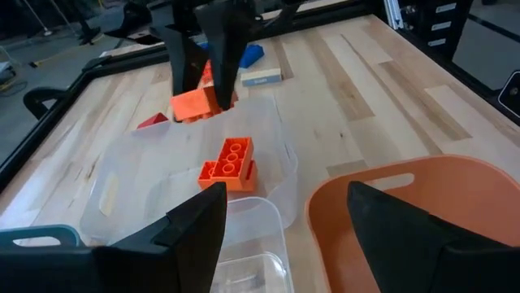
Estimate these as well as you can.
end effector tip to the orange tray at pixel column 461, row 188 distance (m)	0.178
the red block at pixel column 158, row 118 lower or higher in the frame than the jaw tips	higher
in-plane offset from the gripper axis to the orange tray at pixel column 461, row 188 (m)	right by 0.148 / down by 0.045
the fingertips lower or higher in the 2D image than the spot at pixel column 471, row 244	higher
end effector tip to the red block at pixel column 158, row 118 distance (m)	0.380
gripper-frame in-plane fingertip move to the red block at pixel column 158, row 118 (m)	left by 0.185 / down by 0.045
